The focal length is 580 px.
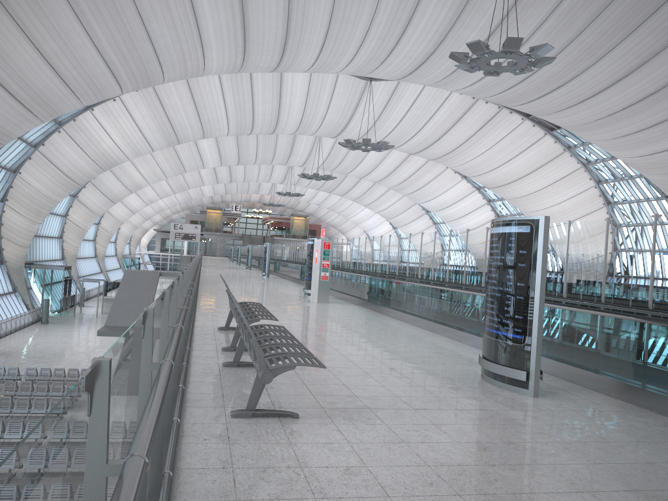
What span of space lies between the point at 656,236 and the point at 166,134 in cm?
4095

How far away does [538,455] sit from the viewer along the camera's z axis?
4098mm

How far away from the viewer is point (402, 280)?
1326cm

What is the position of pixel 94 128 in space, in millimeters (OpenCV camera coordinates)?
(-16688, -8469, 40270)

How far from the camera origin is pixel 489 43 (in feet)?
93.4

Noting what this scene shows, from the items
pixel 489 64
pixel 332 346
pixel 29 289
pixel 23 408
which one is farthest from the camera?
pixel 29 289

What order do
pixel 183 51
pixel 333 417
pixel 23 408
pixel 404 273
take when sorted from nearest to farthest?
pixel 333 417, pixel 404 273, pixel 23 408, pixel 183 51

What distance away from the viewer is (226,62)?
96.2ft

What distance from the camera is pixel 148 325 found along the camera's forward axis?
6.59 feet

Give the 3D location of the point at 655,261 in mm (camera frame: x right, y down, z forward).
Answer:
(4407, 148, 7935)

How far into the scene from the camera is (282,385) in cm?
574

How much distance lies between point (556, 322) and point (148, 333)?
6564mm

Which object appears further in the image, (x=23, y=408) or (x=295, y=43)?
(x=295, y=43)

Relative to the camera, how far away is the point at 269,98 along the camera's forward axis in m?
42.6

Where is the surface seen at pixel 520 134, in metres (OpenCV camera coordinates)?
(14.76, -9.18, 45.85)

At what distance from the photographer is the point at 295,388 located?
564 cm

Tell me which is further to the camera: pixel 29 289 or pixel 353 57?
pixel 29 289

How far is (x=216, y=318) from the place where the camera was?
11.0m

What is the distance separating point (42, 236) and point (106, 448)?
5765 cm

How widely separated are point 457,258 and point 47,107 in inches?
862

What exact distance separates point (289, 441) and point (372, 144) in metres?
37.0

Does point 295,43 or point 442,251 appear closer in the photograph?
point 442,251

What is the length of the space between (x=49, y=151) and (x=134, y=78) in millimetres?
15674
